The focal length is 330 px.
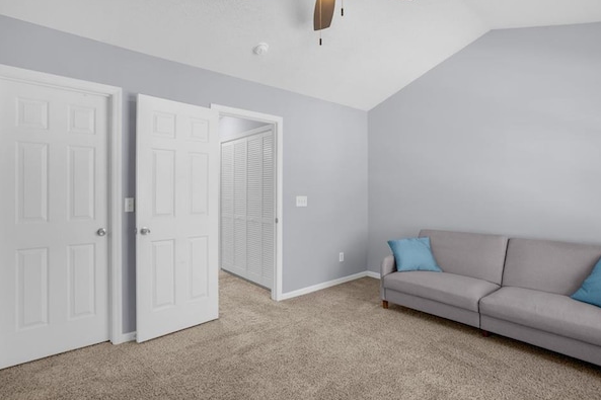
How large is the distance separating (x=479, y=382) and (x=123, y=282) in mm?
2789

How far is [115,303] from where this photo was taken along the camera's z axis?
2.66m

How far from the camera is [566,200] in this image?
3.25 meters

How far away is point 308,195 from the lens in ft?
13.4

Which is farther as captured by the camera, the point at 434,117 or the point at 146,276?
the point at 434,117

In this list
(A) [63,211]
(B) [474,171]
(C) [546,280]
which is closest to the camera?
(A) [63,211]

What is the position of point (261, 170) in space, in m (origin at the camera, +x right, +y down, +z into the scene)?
(-0.50, -0.38, 4.17)

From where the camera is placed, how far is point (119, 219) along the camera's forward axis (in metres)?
2.65

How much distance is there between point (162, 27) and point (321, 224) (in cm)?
275

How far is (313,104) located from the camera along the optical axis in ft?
13.4

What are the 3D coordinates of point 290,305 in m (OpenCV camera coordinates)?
(-0.12, 1.17, 3.63)

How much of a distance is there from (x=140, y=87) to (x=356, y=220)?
3172 millimetres

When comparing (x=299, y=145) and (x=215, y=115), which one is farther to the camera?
(x=299, y=145)

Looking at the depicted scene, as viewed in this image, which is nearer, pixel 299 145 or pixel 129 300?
pixel 129 300

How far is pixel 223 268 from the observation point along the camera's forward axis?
5.16m

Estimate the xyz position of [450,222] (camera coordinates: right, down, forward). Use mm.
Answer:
(1833, 271, 4061)

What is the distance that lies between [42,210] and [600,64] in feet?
16.1

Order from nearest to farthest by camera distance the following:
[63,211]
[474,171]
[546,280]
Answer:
[63,211] < [546,280] < [474,171]

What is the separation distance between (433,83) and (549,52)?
3.79 feet

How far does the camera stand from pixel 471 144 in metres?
3.85

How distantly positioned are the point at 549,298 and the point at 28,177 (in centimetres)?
411

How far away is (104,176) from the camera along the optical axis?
264cm

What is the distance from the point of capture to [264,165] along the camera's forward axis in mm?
4124
